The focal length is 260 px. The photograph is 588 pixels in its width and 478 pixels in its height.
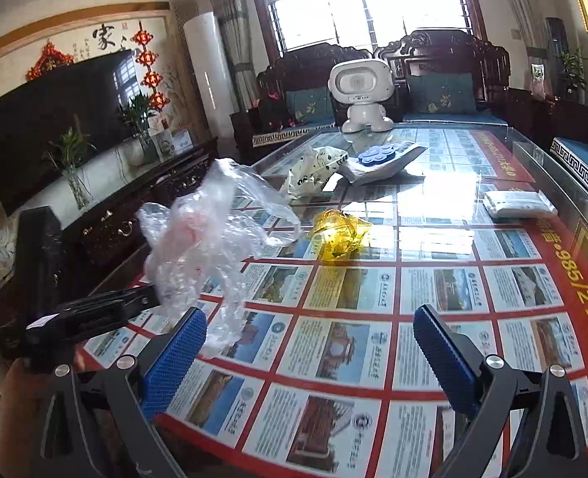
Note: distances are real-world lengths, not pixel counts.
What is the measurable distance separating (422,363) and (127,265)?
0.54 metres

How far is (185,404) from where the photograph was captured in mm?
197

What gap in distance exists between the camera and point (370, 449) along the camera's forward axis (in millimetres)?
135

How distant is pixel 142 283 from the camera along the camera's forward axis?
390 millimetres

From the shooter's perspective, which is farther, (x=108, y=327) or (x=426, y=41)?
(x=426, y=41)

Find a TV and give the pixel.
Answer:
(57, 125)

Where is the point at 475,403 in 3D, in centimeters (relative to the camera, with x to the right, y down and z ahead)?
(5.4, 5.0, 5.2)

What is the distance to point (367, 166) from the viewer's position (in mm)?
511

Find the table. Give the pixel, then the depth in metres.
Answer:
(437, 248), 0.297 metres

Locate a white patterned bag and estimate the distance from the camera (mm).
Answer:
(314, 169), 496 mm

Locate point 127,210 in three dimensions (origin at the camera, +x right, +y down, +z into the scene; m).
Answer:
(-0.890, -0.147, 1.172)

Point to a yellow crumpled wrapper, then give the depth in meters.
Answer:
(340, 235), 0.327 meters

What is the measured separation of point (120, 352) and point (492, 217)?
568 mm

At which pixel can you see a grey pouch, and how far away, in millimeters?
[388,167], 484 millimeters

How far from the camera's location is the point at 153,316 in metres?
0.31

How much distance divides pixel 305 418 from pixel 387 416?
0.06 m

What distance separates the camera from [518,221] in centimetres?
28.3

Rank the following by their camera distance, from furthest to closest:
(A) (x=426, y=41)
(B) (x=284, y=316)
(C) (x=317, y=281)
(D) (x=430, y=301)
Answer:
(A) (x=426, y=41)
(C) (x=317, y=281)
(B) (x=284, y=316)
(D) (x=430, y=301)

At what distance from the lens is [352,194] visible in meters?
0.48

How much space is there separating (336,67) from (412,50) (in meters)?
1.22

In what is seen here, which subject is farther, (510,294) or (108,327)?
(510,294)

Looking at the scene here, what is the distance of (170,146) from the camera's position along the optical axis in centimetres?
184.4

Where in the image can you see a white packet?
(519, 203)
